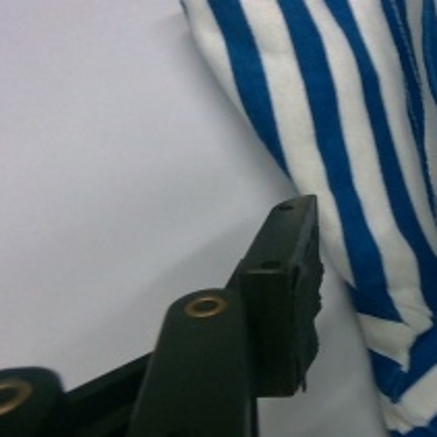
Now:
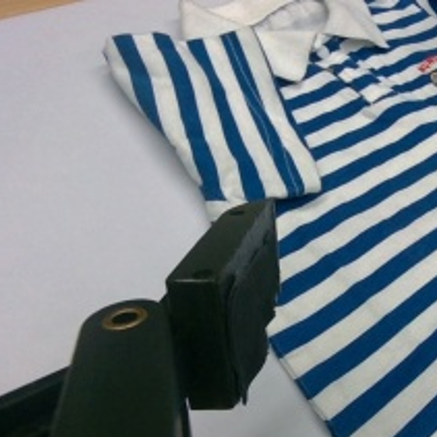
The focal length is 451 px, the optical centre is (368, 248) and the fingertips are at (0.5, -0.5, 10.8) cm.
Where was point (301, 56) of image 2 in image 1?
out of view
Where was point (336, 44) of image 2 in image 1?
out of view
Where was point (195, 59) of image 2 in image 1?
[335, 19]
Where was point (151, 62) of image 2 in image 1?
[263, 25]
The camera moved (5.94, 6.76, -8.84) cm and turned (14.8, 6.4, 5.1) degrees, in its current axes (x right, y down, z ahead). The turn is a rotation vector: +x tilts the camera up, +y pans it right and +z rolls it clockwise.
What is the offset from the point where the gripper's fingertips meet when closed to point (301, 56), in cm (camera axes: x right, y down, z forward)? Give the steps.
In image 1: out of view, so can't triangulate
Estimated depth ≈ 26.6 cm
Right of the camera = (x − centre x) × depth ÷ focal length = (301 − 368) × 26.6 ÷ 451 = -4.0 cm
Down from the camera = (y − centre y) × depth ÷ focal length = (56 − 248) × 26.6 ÷ 451 = -11.3 cm
From the fingertips = (right, down, depth) − fingertips = (-4.0, -11.3, 26.6) − (0.5, -0.5, 10.8) = (-4.5, -10.8, 15.8) cm
Between the fingers? no
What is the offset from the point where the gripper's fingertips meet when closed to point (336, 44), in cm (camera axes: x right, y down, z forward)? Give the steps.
In image 1: out of view, so can't triangulate
Estimated depth ≈ 28.3 cm
Right of the camera = (x − centre x) × depth ÷ focal length = (336 − 368) × 28.3 ÷ 451 = -2.0 cm
Down from the camera = (y − centre y) × depth ÷ focal length = (44 − 248) × 28.3 ÷ 451 = -12.8 cm
From the fingertips = (right, down, depth) − fingertips = (-2.0, -12.8, 28.3) − (0.5, -0.5, 10.8) = (-2.5, -12.3, 17.5) cm
Between the fingers? no
